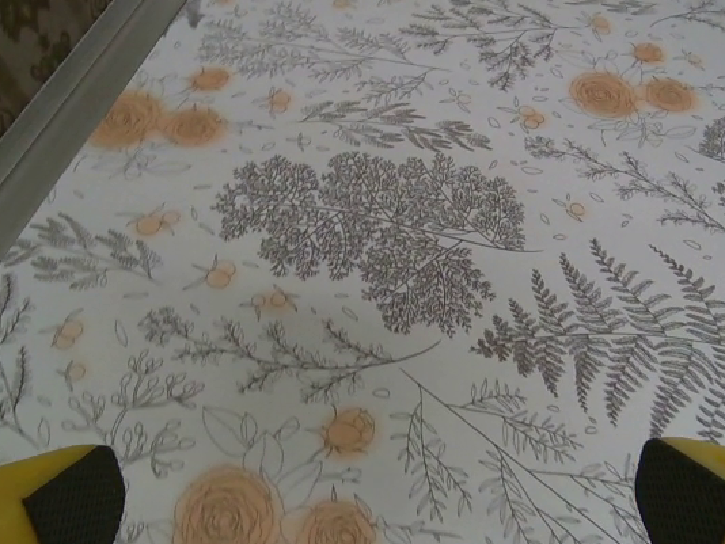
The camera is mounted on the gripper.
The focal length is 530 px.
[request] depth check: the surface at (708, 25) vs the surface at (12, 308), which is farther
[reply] Probably the surface at (708, 25).
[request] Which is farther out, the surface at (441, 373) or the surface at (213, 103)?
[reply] The surface at (213, 103) lies farther out.
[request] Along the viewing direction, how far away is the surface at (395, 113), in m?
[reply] Roughly 0.304 meters from the viewpoint.
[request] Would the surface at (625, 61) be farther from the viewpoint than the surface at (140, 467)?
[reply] yep
